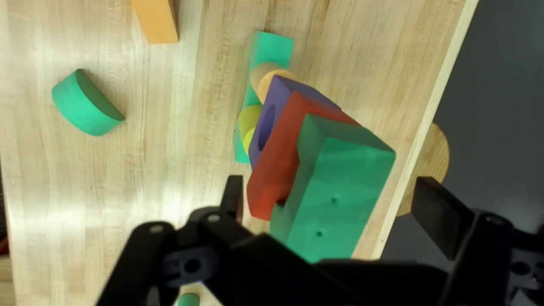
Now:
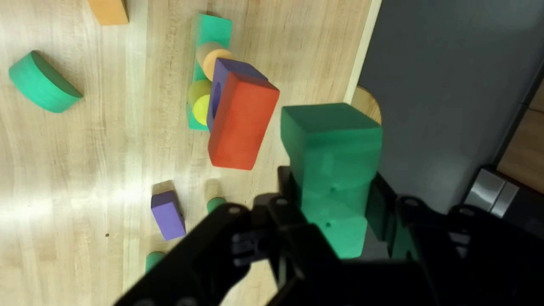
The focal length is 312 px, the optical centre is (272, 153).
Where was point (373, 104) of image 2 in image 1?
[441, 137]
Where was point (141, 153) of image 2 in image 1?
[181, 183]
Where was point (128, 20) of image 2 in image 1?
[178, 38]
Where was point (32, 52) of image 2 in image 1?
[77, 70]
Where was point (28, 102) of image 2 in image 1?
[69, 123]
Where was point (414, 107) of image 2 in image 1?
[481, 140]
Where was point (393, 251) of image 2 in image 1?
on the gripper
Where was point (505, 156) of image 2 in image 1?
out of view
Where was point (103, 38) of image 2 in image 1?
[150, 58]
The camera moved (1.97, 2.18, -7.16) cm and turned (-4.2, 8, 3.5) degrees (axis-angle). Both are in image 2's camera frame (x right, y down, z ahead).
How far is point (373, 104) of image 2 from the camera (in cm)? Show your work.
Match in image 1: (441, 137)
Lens distortion: small
Corrected for the turn = (441, 137) rotated by (4.2, -8, -3.5) degrees = (387, 107)
Parallax in x = 387 − 373 = 14 px
Pixels from centre = 387 − 272 = 115 px
Depth = (focal length × move right − pixels from centre × move ahead) / parallax = (312 × 1.97 − 115 × (-7.16)) / 14 = (614.64 − (-823.4)) / 14 = 1438.04 / 14 = 102.7 cm
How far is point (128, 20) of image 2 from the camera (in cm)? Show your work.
Match in image 1: (178, 38)
Lens distortion: small
Corrected for the turn = (178, 38) rotated by (4.2, -8, -3.5) degrees = (116, 12)
Parallax in x = 116 − 128 = -12 px
Pixels from centre = 116 − 272 = -156 px
Depth = (focal length × move right − pixels from centre × move ahead) / parallax = (312 × 1.97 − (-156) × (-7.16)) / (-12) = (614.64 − 1116.96) / (-12) = -502.32 / (-12) = 41.9 cm
